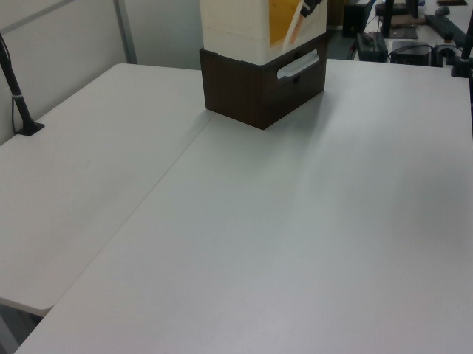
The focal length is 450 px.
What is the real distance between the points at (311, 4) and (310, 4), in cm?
0.6
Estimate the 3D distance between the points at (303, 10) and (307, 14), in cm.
1.5
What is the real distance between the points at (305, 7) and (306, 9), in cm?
0.8
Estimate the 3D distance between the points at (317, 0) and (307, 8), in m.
0.04
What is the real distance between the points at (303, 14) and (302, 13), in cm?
0.3
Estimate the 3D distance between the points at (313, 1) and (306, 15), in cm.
7.3
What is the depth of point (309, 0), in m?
1.13
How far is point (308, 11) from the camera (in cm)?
118.8
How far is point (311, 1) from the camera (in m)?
1.13
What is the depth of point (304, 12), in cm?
118.9
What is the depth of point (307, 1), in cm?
115.0
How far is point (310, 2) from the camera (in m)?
1.14
